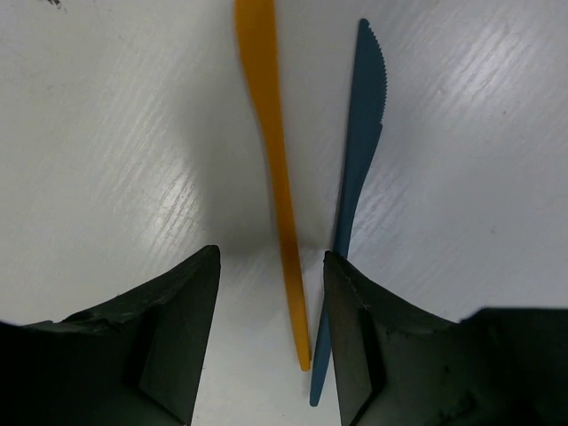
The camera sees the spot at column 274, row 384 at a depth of 7.6 inches.
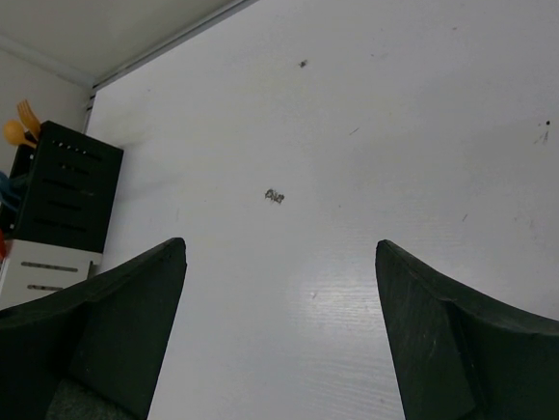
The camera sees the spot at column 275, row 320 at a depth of 15.3 inches.
